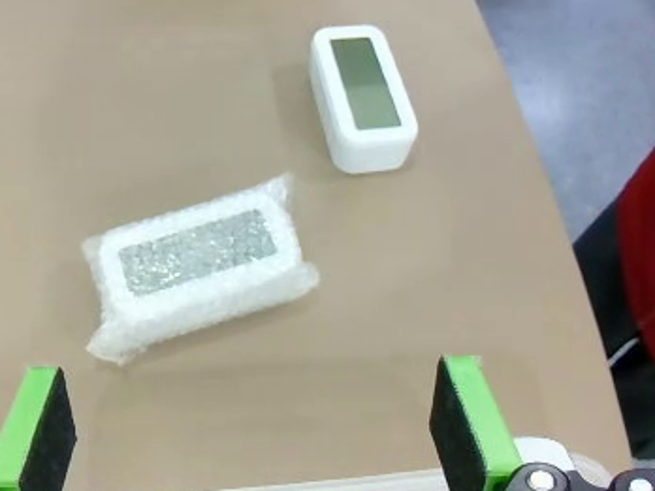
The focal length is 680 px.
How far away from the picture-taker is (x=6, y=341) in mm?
478

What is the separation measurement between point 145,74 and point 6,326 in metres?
0.28

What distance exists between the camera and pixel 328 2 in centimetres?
70.5

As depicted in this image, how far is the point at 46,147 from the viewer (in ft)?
1.86

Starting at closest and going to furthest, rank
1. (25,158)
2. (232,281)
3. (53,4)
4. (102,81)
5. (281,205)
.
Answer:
(232,281)
(281,205)
(25,158)
(102,81)
(53,4)

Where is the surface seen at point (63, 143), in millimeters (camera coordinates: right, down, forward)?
(-233, -88, 571)

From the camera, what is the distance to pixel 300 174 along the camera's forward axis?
0.59m

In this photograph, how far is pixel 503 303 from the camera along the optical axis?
55.4cm

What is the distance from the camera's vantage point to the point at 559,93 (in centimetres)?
198.5

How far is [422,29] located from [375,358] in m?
0.37

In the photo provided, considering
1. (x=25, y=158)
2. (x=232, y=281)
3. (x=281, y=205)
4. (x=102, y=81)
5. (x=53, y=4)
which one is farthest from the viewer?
(x=53, y=4)

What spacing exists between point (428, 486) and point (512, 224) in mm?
281

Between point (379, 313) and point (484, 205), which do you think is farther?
point (484, 205)

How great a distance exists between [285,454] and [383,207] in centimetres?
22.4

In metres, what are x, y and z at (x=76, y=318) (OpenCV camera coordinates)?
(-0.189, 0.058, 0.496)

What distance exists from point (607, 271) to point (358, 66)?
0.45m

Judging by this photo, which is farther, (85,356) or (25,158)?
(25,158)

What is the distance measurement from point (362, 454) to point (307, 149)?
0.884ft

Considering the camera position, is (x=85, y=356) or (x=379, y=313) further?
(x=379, y=313)

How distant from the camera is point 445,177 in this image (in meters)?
0.61

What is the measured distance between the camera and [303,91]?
2.092 feet

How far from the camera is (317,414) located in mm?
489

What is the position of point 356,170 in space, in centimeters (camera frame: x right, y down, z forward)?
(2.6, -6.4, 59.0)
